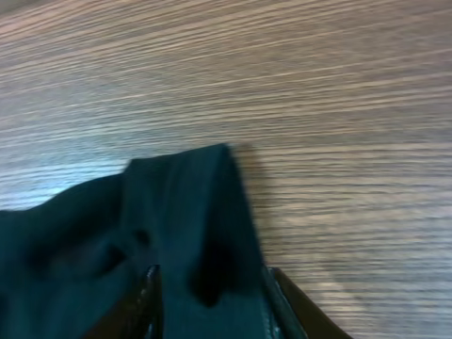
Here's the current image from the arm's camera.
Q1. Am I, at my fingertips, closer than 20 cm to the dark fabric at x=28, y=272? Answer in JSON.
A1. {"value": true}

